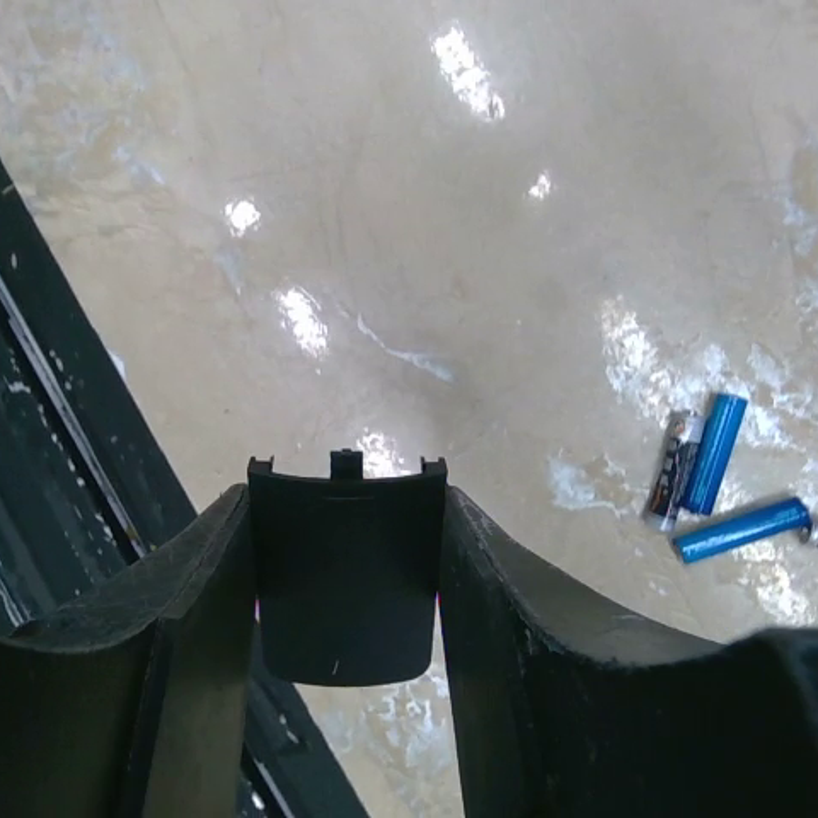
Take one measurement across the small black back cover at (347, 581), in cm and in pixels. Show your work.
True span ≈ 5.3 cm
Edges: (347, 449), (347, 685)
Apparent span = 685 - 449 = 236 px
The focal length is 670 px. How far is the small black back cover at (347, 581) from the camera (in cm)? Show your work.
Distance = focal length · true span / apparent span = 670 · 5.3 / 236 = 15.0 cm
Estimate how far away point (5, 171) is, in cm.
30.3
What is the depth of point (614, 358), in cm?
24.4
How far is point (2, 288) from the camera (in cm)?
31.0
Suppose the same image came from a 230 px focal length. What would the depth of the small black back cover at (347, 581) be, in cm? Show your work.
Distance = focal length · true span / apparent span = 230 · 5.3 / 236 = 5.2 cm
